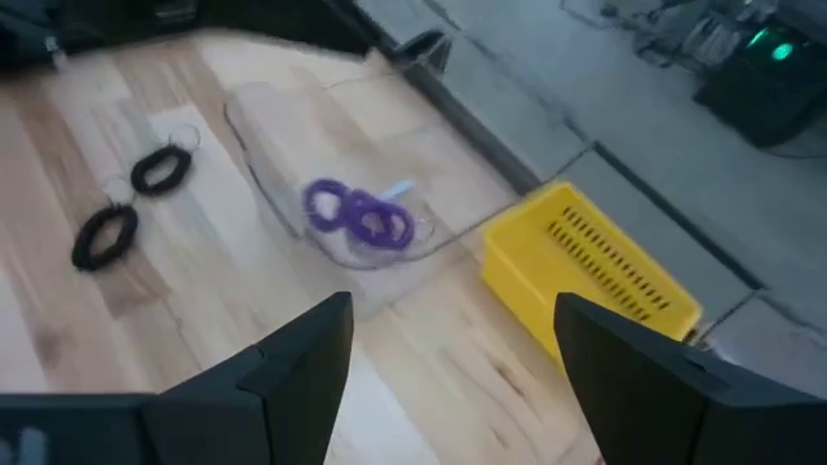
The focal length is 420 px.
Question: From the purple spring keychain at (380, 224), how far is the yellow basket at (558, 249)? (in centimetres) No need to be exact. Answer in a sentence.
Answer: The distance from the purple spring keychain at (380, 224) to the yellow basket at (558, 249) is 17 cm.

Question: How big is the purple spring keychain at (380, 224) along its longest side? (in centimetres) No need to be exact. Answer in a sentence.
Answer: The length of the purple spring keychain at (380, 224) is about 10 cm.

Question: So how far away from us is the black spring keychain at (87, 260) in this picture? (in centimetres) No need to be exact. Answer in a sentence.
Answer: In camera coordinates, the black spring keychain at (87, 260) has a depth of 30 cm.

